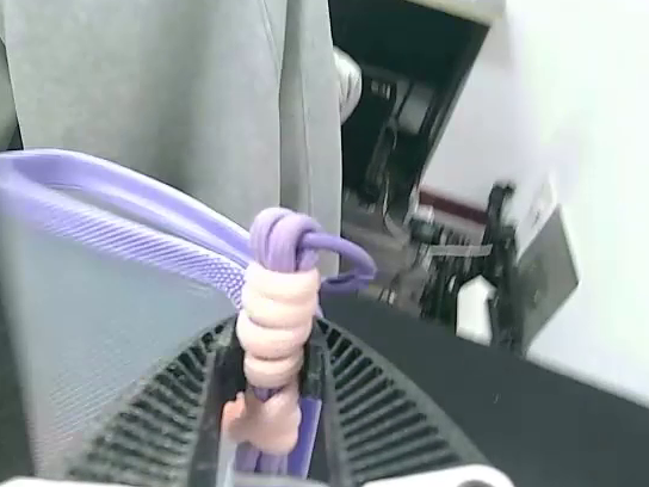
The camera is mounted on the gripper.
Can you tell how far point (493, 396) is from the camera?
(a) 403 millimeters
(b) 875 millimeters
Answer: a
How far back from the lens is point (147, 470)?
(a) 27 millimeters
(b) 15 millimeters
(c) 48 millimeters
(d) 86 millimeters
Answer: d
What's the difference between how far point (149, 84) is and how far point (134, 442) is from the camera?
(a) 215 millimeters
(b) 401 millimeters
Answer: b
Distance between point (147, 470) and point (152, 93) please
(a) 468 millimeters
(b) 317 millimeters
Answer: a
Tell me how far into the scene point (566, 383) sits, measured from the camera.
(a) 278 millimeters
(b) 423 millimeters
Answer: b
